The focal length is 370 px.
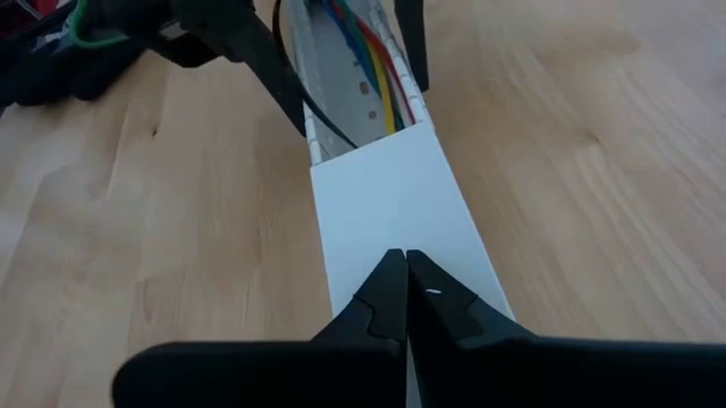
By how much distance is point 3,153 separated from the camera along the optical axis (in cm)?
31.7

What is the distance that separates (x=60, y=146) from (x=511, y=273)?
34.3cm

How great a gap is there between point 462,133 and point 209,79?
190 millimetres

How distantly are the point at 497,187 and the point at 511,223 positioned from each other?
0.69 inches

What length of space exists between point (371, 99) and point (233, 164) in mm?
113

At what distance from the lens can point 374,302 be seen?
7.2 centimetres

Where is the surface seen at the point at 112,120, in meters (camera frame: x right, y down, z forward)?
(-0.196, -0.066, 0.284)

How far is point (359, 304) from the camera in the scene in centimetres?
7.2

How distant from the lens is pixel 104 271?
217mm

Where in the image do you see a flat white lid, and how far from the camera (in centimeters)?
(396, 215), 11.4 centimeters

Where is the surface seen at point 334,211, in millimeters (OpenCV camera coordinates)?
(-11, 2, 122)

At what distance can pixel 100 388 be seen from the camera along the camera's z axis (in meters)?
0.183

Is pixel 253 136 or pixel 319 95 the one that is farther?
pixel 253 136

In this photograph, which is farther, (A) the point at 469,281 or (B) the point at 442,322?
(A) the point at 469,281

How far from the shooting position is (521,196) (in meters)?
0.153

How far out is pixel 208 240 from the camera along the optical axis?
0.659 ft

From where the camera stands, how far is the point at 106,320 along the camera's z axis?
20.1 cm

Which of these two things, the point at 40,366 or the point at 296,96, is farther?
the point at 40,366
